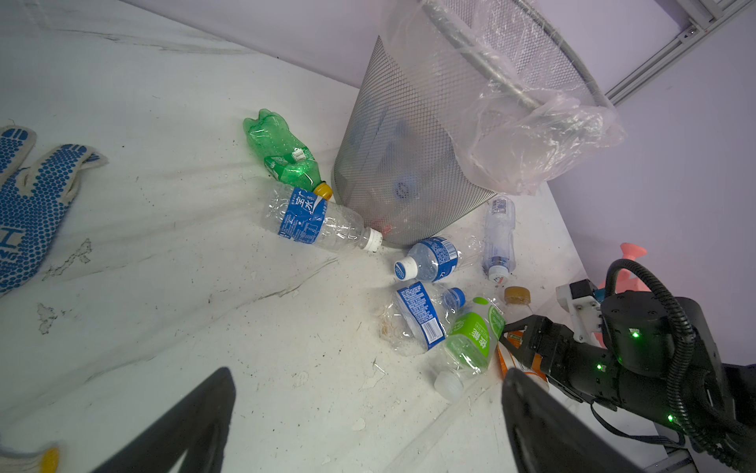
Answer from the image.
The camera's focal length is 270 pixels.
In the photo, the green bottle near (287, 158) is found to the left of the gripper.
Counting only the direction the gripper points, the green bottle near (287, 158) is ahead of the jaw tips by 13.6 in.
